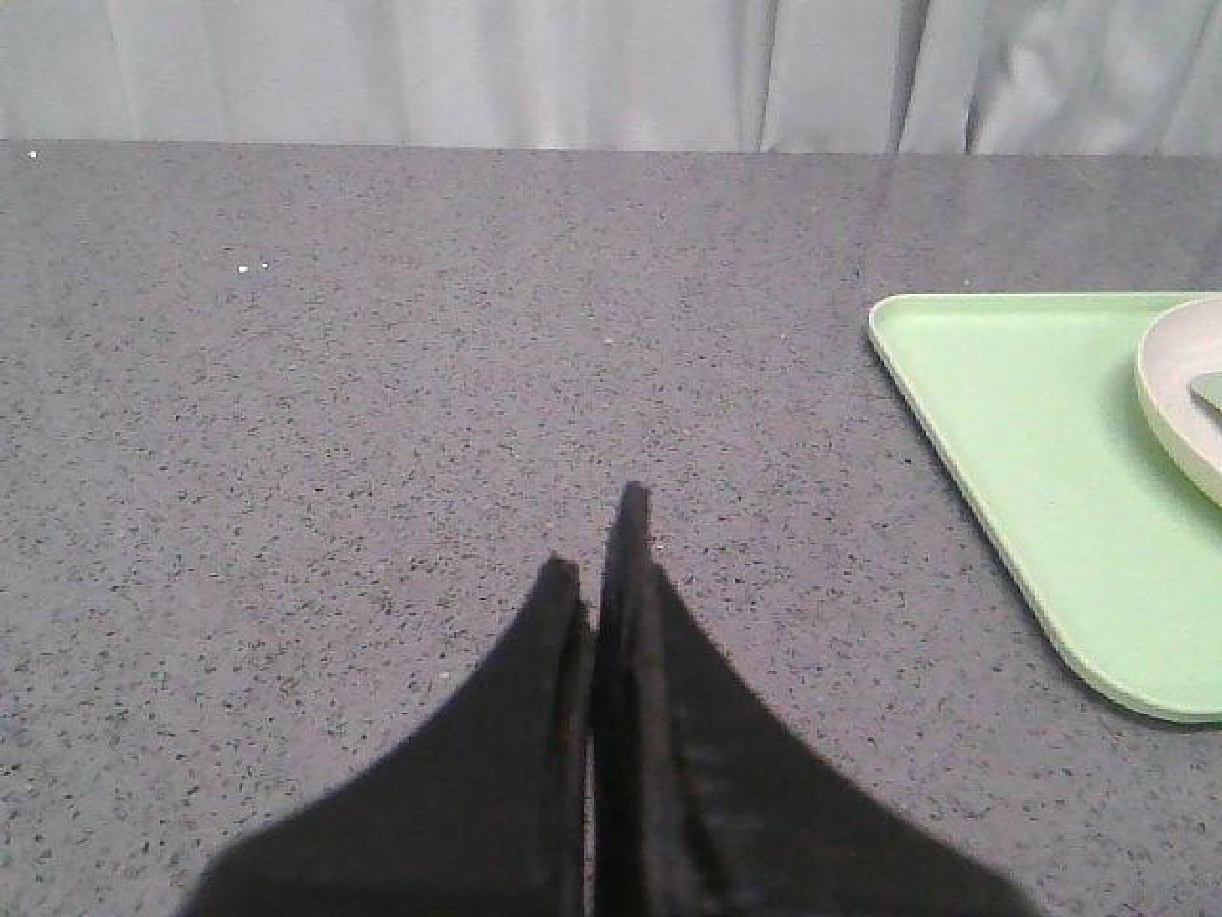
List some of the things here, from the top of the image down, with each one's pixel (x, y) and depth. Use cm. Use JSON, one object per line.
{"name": "white bowl", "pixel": [1184, 342], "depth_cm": 48.9}
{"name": "green cutting board", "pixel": [1030, 402], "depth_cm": 46.3}

